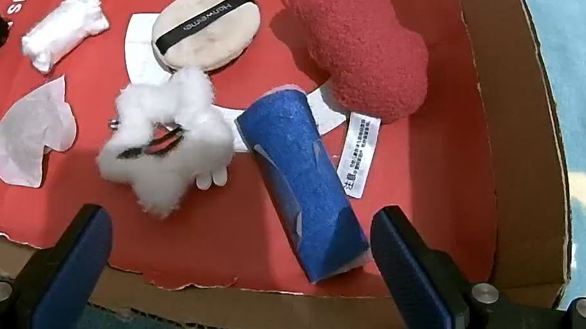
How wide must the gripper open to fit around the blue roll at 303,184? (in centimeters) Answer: Something like 2.7 cm.
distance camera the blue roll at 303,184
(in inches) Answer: The blue roll at 303,184 sits about 5.6 in away.
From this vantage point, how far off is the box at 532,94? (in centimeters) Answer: Roughly 9.3 cm from the viewpoint.
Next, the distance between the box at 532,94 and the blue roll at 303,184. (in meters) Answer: Approximately 0.085 m.
